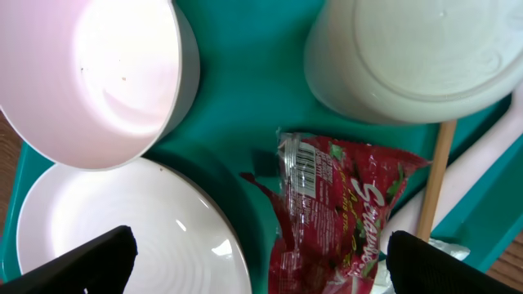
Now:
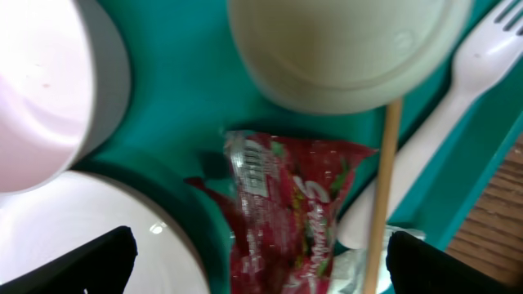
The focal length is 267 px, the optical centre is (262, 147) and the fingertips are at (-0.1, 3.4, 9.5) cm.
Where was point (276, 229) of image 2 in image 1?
[320, 230]
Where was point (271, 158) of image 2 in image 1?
[326, 161]
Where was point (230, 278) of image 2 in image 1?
[269, 272]
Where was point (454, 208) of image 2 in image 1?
[503, 228]
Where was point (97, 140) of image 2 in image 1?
[166, 131]
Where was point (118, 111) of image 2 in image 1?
[188, 106]
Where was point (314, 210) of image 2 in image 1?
[369, 211]
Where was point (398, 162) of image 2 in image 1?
[448, 176]
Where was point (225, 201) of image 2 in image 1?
[275, 198]
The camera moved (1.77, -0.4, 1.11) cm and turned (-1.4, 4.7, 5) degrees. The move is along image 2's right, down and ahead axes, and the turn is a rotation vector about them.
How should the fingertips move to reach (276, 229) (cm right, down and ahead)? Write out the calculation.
In image 1: (320, 230)
Lens distortion: small
Without the rotation = (320, 230) rotated by (1.4, -4.7, -5) degrees = (304, 217)
Shift in x = 304 − 276 = 28 px
Pixels from centre = 304 − 262 = 42 px
Depth = (focal length × move right − pixels from centre × move ahead) / shift = (267 × 1.77 − 42 × 1.11) / 28 = (472.59 − 46.62) / 28 = 425.97 / 28 = 15.2 cm
Right of the camera = (x − centre x) × depth / focal length = (276 − 262) × 15.2 / 267 = 0.8 cm
Down from the camera = (y − centre y) × depth / focal length = (229 − 147) × 15.2 / 267 = 4.7 cm
From the fingertips = (right, down, depth) − fingertips = (0.8, 4.7, 15.2) − (-0.1, 3.4, 9.5) = (0.9, 1.3, 5.7) cm
Between the fingers? no
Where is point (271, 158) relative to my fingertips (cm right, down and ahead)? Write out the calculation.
In image 1: (326, 161)
Lens distortion: small
Without the rotation = (326, 161) rotated by (1.4, -4.7, -5) degrees = (304, 150)
Shift in x = 304 − 271 = 33 px
Pixels from centre = 304 − 262 = 42 px
Depth = (focal length × move right − pixels from centre × move ahead) / shift = (267 × 1.77 − 42 × 1.11) / 33 = (472.59 − 46.62) / 33 = 425.97 / 33 = 12.9 cm
Right of the camera = (x − centre x) × depth / focal length = (271 − 262) × 12.9 / 267 = 0.4 cm
Down from the camera = (y − centre y) × depth / focal length = (158 − 147) × 12.9 / 267 = 0.5 cm
From the fingertips = (right, down, depth) − fingertips = (0.4, 0.5, 12.9) − (-0.1, 3.4, 9.5) = (0.5, -2.9, 3.4) cm
Between the fingers? no
